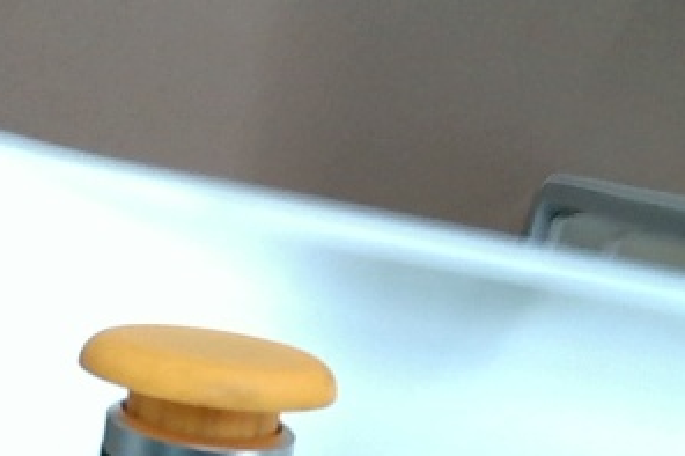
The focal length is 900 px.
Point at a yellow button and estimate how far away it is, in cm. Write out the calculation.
Location: (204, 385)
Opposite edges: (86, 369), (329, 403)
Apparent size = √((329 - 86)² + (403 - 369)²) = 245 px
Real size ≈ 3.6 cm
Depth = focal length × real size / apparent size = 900 × 3.6 / 245 = 13.2 cm
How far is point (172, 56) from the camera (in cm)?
42.7
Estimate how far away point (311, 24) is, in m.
0.420
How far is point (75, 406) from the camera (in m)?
0.280
